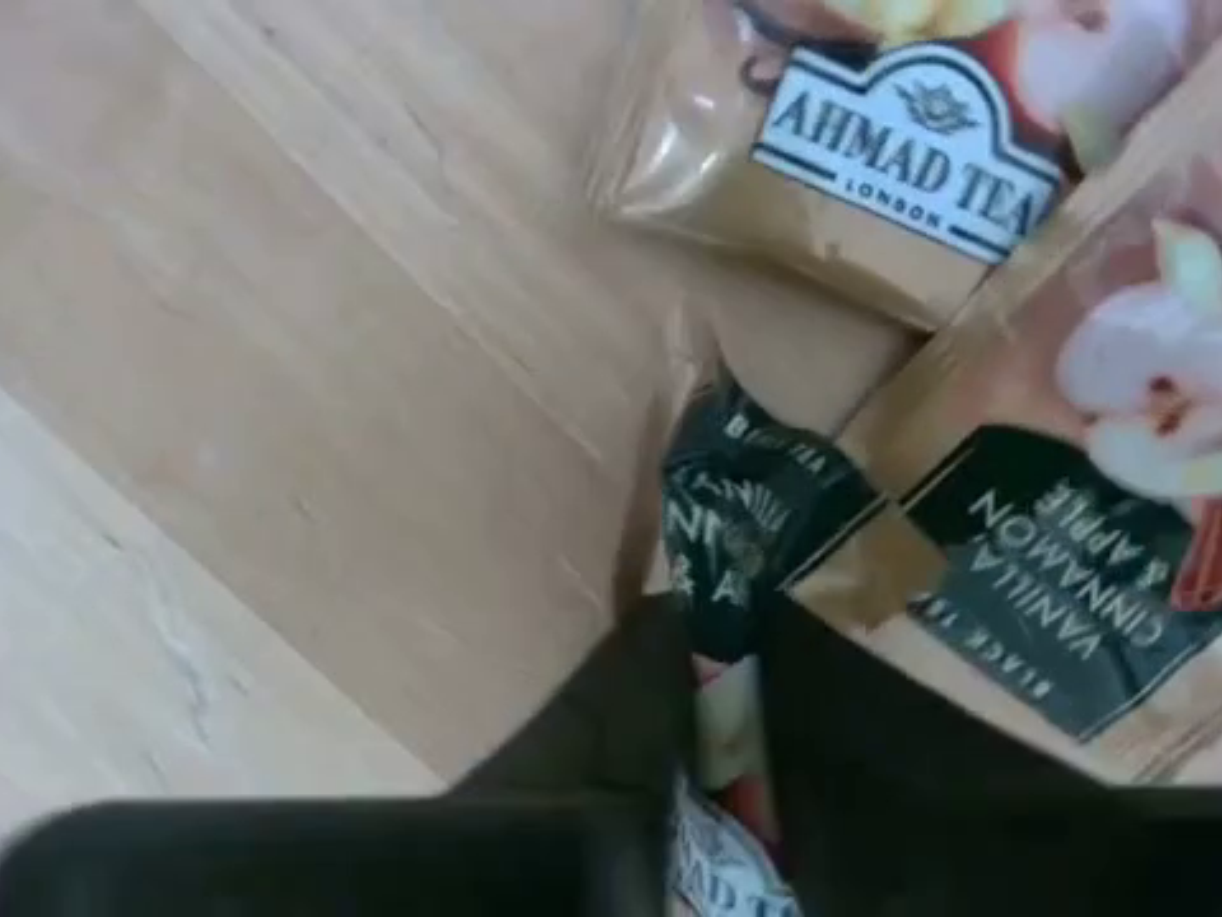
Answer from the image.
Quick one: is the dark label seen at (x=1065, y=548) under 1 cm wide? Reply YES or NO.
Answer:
NO
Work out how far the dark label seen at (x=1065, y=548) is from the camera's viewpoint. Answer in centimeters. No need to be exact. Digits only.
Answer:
10
